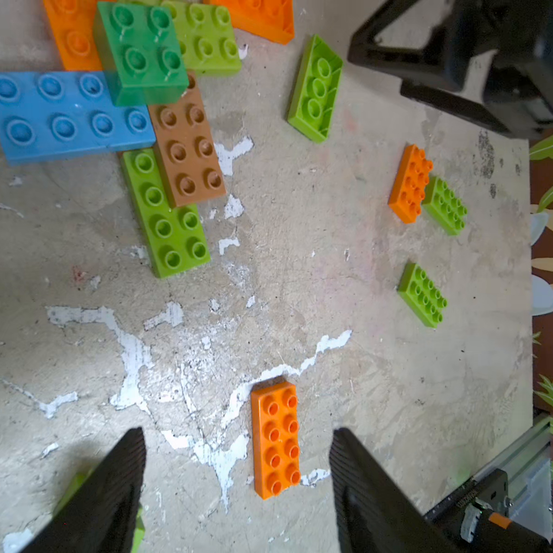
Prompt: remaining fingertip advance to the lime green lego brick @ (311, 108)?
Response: 19 centimeters

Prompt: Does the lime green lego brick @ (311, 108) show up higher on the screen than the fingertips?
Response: Yes

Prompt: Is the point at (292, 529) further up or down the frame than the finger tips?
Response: Down

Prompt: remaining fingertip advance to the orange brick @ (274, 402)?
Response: 8 centimeters

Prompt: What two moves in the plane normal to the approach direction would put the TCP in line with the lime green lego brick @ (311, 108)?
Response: 5 centimeters right, 9 centimeters up

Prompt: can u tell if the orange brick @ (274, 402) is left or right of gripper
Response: Right

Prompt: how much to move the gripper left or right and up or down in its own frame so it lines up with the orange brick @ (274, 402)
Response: 2 centimeters right, 7 centimeters down

